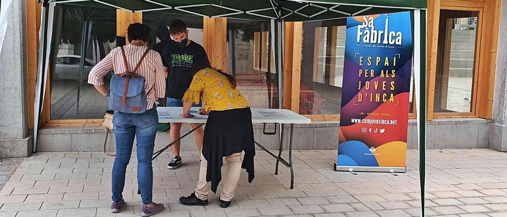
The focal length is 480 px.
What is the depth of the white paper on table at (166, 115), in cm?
428.5
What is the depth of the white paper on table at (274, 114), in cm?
471.5
